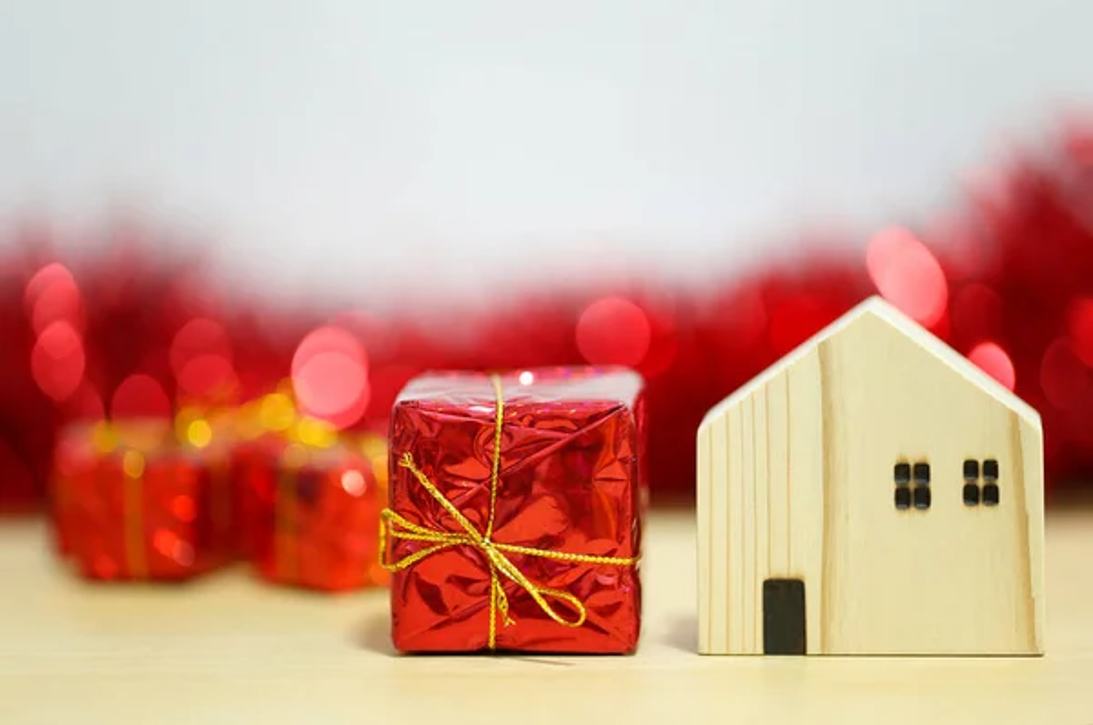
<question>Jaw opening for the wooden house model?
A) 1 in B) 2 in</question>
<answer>B)</answer>
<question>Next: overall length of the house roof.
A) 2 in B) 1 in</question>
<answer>A)</answer>
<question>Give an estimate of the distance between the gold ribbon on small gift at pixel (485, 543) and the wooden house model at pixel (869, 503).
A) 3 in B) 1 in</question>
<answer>A)</answer>
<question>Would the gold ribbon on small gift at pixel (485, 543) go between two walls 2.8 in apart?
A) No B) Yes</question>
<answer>B)</answer>
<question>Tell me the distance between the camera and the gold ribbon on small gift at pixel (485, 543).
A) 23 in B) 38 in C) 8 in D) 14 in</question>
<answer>D)</answer>
